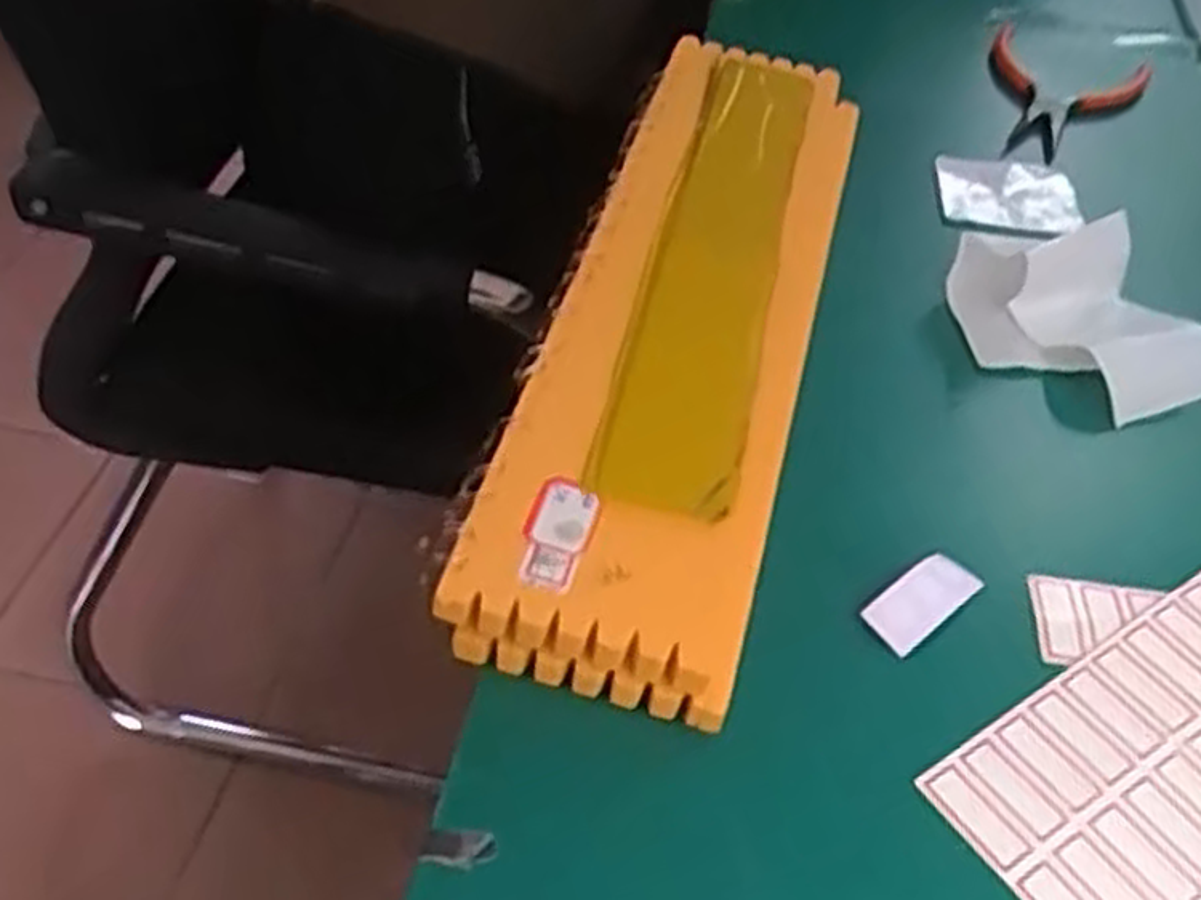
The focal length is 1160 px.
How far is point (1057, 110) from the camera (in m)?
0.582
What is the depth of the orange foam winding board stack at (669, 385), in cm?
43.8
